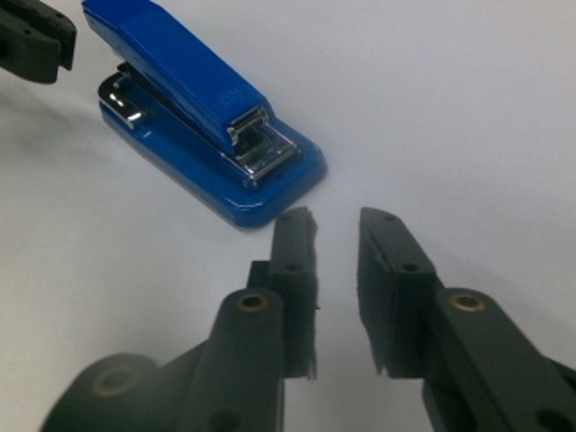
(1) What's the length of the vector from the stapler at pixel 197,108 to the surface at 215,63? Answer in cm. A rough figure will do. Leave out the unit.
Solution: 2
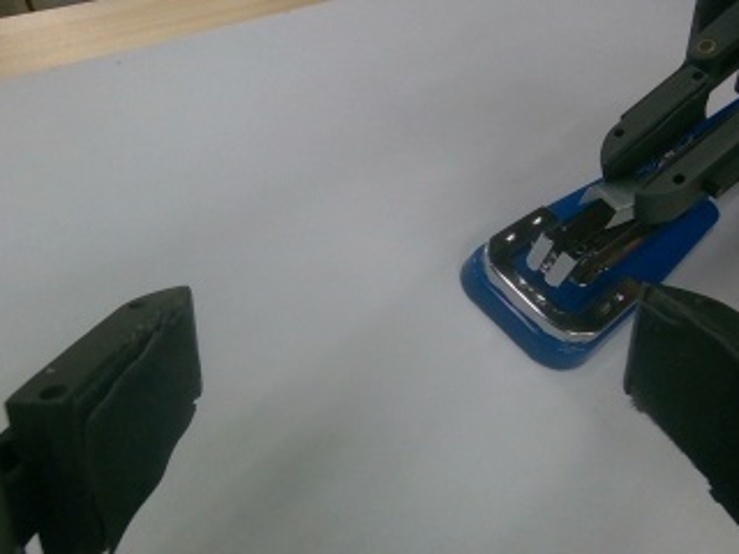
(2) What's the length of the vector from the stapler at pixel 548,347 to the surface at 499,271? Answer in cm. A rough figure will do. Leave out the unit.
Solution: 3
